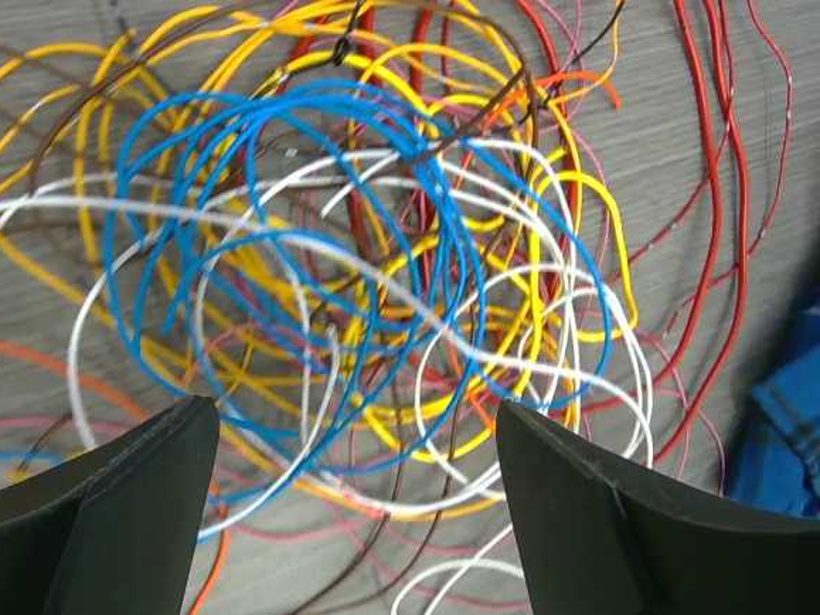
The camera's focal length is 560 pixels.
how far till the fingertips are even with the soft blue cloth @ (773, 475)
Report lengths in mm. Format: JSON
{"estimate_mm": 40}
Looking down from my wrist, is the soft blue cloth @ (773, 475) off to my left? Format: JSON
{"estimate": false}
